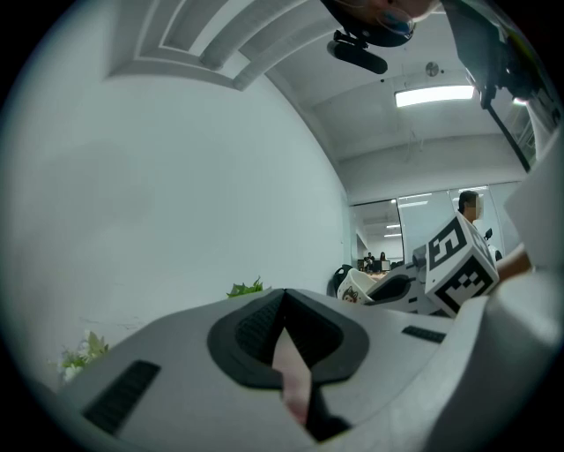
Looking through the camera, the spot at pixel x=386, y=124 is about 1.60 m away.
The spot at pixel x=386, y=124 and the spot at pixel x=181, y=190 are 2.92 m apart.
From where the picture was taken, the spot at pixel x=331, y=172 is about 1.69 m away.
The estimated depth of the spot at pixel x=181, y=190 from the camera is 0.34 m.
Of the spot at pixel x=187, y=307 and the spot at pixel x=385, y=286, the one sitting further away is the spot at pixel x=187, y=307.
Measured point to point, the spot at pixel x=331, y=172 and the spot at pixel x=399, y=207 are 1.52 m apart.
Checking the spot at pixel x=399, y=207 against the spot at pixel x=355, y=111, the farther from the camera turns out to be the spot at pixel x=399, y=207.
